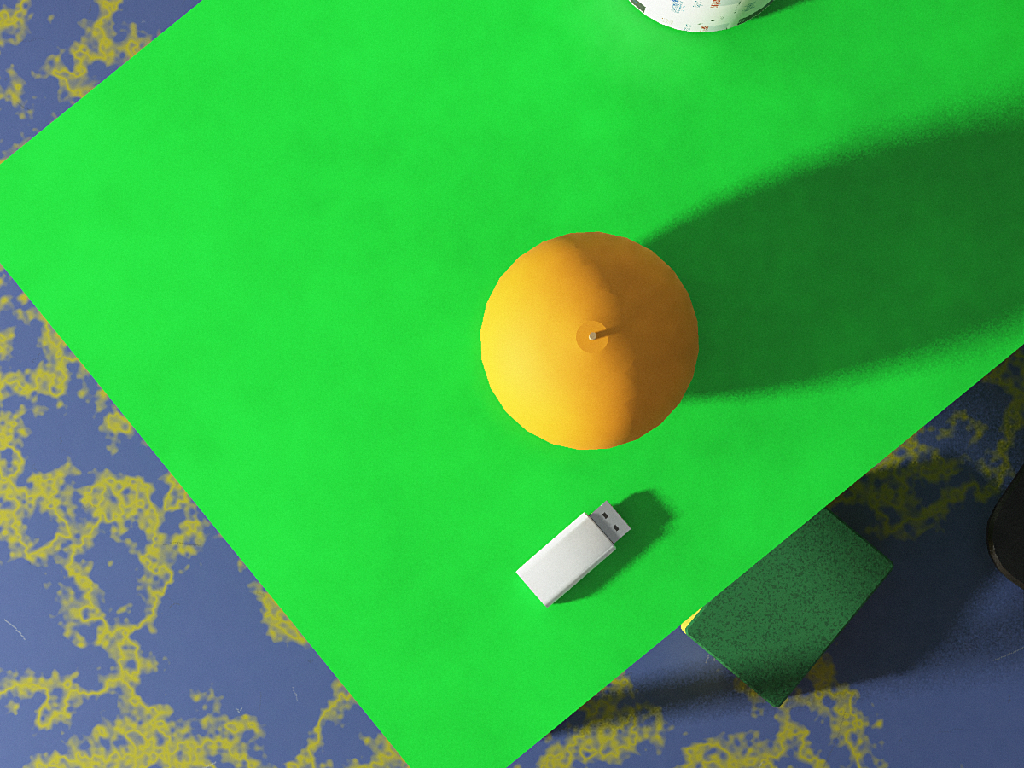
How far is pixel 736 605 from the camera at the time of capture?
51.55 inches

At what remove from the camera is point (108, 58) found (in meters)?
1.353

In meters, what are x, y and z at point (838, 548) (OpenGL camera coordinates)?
(0.154, -0.078, -1.310)

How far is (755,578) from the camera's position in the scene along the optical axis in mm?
1310

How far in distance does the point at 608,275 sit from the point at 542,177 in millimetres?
83

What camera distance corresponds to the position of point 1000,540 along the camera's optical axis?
1337 millimetres

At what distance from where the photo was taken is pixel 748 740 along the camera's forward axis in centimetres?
134.5

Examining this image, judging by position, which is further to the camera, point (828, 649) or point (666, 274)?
point (828, 649)

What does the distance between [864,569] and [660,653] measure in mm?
110

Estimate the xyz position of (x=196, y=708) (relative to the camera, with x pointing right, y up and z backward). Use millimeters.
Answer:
(-153, -158, -1345)

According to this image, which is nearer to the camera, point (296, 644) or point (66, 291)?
point (66, 291)

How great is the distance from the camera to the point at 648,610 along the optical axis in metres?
1.046

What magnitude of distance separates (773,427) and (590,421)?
94mm

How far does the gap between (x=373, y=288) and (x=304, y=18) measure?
106mm

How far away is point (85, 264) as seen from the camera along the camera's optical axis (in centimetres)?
104.9

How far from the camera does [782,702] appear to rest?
1309mm

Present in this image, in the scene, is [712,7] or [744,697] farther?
[744,697]
